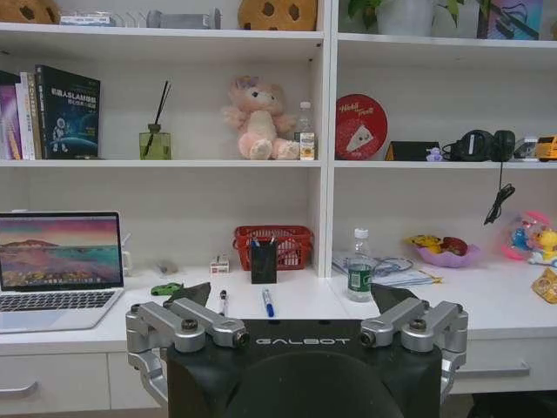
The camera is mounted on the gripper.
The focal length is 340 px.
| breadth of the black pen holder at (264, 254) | 7.0 centimetres |
